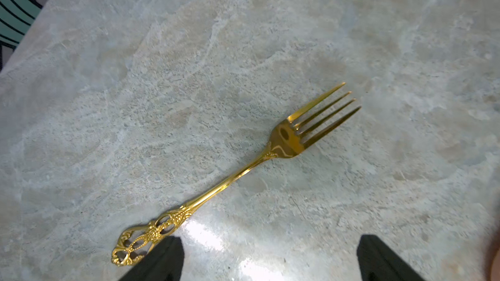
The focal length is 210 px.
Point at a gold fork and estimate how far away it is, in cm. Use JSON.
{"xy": [289, 141], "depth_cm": 15.5}
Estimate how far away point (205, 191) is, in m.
0.15
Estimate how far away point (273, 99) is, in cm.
16.1
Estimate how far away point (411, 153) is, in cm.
15.6
